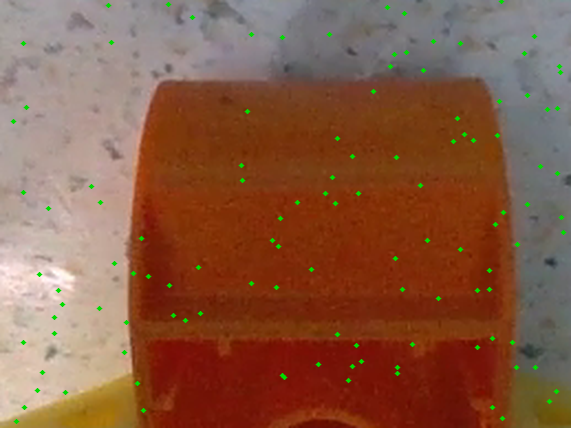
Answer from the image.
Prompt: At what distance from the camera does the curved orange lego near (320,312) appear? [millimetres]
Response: 73 mm

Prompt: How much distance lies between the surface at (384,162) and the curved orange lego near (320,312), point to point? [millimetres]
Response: 13 mm

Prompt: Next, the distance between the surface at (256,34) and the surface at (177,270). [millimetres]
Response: 28 mm

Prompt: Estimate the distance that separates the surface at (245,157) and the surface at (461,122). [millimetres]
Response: 20 mm

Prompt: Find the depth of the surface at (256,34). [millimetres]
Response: 88 mm

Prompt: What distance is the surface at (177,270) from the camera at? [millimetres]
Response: 74 mm

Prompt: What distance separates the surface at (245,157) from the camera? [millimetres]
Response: 74 mm

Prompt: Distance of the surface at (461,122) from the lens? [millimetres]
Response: 77 mm

